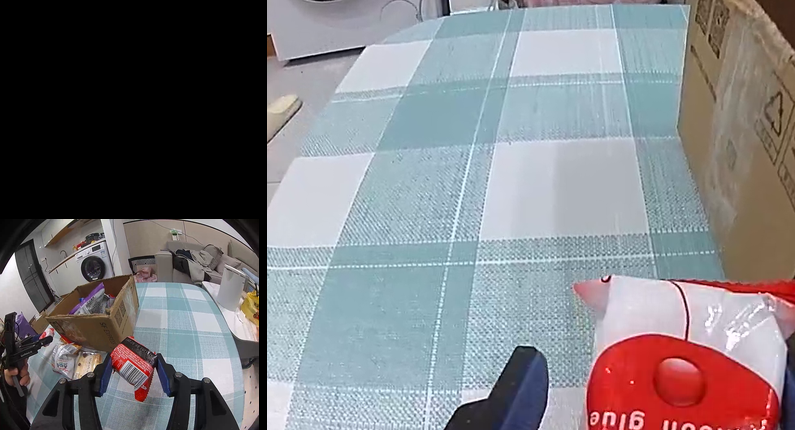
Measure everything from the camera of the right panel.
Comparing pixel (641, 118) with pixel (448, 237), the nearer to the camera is pixel (448, 237).
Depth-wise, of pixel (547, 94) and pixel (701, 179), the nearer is pixel (701, 179).
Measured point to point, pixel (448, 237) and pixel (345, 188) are 100 mm apart.
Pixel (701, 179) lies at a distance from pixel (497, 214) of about 123 mm.
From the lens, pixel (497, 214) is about 302 mm away.
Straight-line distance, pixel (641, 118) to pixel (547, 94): 82 mm.
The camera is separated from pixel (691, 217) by 283 mm.
